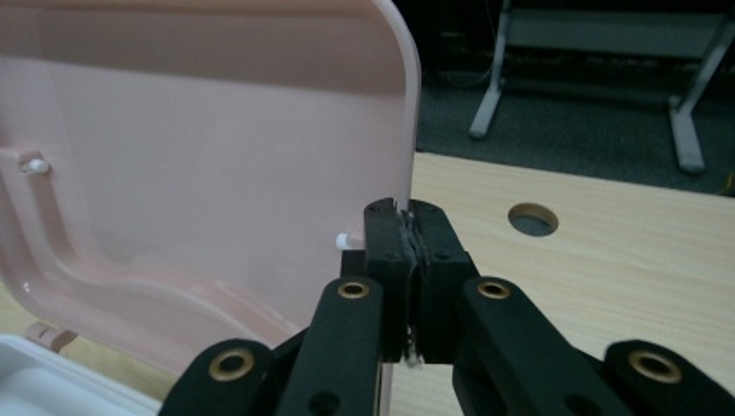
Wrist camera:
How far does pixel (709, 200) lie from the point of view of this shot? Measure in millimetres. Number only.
386

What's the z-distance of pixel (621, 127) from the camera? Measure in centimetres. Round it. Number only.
153

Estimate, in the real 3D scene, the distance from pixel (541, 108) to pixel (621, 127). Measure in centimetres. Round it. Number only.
32

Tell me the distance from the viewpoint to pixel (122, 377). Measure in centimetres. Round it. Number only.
30

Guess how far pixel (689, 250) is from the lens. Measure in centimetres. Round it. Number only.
35

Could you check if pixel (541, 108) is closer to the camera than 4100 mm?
Yes

